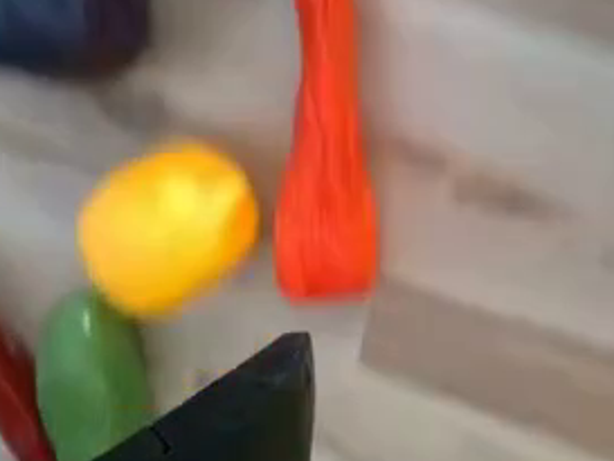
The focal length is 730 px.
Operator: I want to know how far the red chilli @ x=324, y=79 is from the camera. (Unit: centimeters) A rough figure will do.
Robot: Looks like 21 cm.
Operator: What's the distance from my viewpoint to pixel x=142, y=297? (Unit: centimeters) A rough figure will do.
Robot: Roughly 23 cm.
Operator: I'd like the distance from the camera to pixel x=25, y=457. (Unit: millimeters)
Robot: The depth is 329 mm.
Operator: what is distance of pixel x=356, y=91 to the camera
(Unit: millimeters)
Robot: It's 223 mm away.
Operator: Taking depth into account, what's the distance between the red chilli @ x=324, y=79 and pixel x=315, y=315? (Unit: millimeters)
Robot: The distance is about 94 mm.
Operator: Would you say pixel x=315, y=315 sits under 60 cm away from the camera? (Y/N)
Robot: Y.
